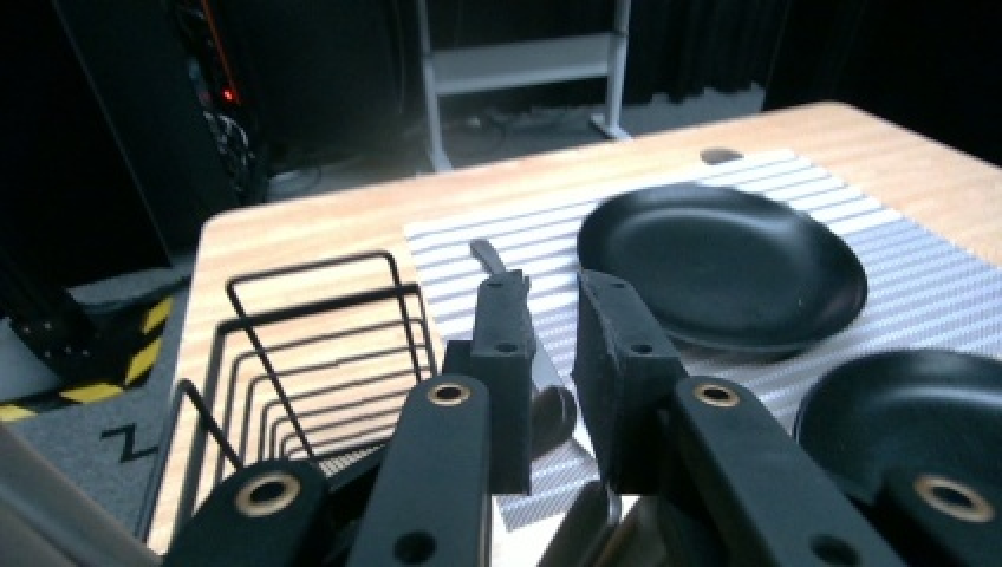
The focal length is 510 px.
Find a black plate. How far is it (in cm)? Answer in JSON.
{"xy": [721, 258], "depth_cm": 42.0}
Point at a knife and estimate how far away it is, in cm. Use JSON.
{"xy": [488, 253], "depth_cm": 44.0}
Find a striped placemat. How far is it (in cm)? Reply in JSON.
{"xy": [922, 249], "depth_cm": 43.8}
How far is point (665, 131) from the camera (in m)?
2.156
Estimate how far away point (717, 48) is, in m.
2.315
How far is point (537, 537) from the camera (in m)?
0.263
